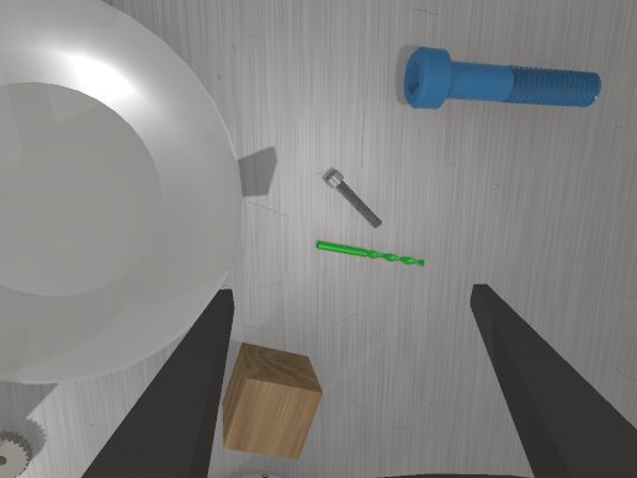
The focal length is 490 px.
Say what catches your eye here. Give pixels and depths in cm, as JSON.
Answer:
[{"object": "bolt", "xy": [351, 197], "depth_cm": 27.9}, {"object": "block", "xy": [270, 402], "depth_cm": 25.9}, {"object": "plate", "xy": [67, 184], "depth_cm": 25.0}]

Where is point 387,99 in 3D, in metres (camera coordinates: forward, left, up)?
(0.277, -0.039, 0.079)

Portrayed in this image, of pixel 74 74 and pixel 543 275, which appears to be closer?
pixel 74 74

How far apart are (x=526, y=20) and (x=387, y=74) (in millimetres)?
89

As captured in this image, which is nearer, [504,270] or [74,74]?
[74,74]

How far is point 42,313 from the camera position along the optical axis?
258mm

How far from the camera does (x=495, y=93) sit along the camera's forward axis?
0.869ft

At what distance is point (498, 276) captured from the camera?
1.051 ft

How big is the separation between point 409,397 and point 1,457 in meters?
0.25

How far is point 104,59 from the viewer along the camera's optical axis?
232 mm

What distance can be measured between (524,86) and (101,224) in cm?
23.8

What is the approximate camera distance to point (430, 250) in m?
0.30

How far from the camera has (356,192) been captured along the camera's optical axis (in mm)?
287

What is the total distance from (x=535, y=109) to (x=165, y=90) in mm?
214

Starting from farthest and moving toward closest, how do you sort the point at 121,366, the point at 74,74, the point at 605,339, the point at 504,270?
the point at 605,339, the point at 504,270, the point at 121,366, the point at 74,74

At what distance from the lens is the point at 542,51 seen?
0.29 metres

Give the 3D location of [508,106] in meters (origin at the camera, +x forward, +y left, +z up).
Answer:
(0.293, -0.114, 0.079)

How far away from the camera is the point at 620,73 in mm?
304
